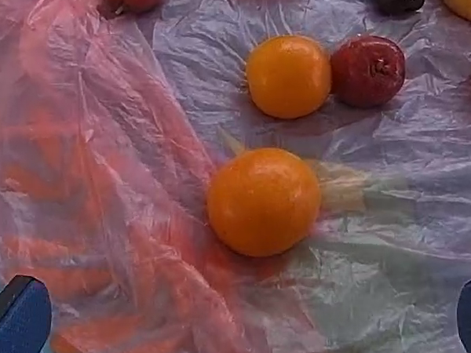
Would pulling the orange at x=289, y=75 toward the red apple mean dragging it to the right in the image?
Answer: yes
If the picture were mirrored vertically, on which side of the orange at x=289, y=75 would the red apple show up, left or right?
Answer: right
